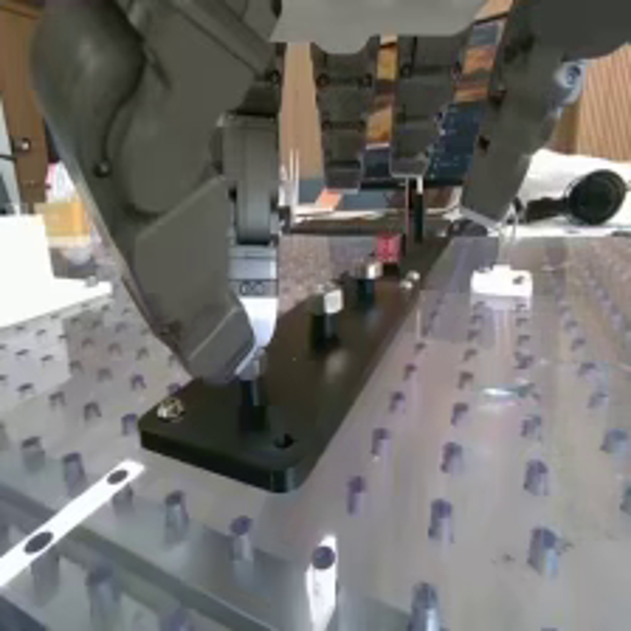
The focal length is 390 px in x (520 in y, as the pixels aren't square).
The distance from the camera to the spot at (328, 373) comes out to 16.8 cm.
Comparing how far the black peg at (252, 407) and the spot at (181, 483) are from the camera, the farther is the black peg at (252, 407).
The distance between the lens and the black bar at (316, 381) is 16.2 cm.
